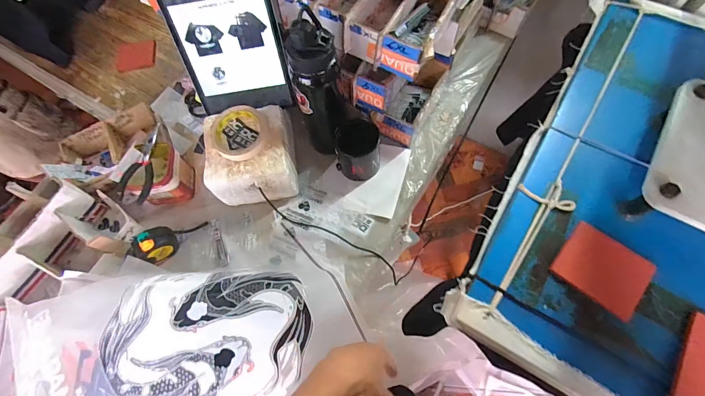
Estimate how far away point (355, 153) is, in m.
0.600
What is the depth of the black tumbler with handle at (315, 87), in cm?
56.8
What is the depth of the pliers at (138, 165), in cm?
59.6
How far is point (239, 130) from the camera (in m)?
0.574
